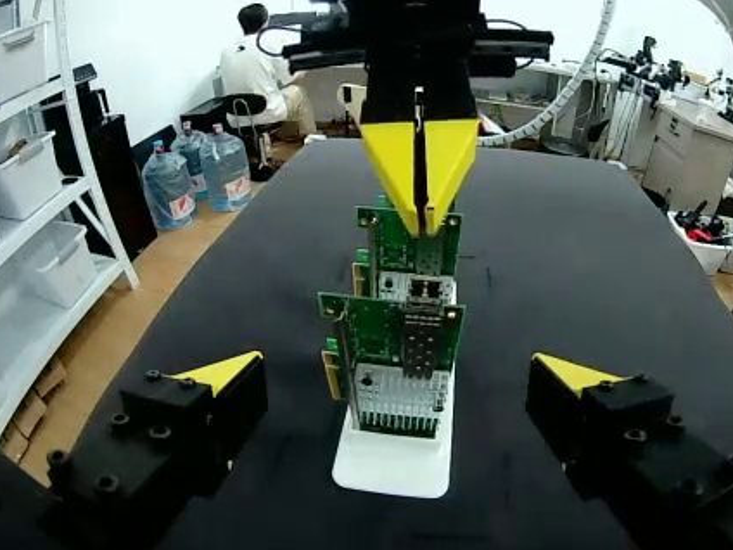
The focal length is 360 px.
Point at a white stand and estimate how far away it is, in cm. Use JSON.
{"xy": [384, 464], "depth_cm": 21.5}
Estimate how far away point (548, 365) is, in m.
0.10
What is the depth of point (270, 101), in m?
2.04
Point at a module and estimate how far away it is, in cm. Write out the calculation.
Position in the image: (391, 348)
Edges: (318, 304), (460, 330)
Apparent span = sqrt((460 - 318)**2 + (330 - 304)**2) = 144 px
Real span ~ 6.5 cm
Depth = focal length * real span / apparent span = 360 * 6.5 / 144 = 16.2 cm
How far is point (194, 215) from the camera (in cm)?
189.4
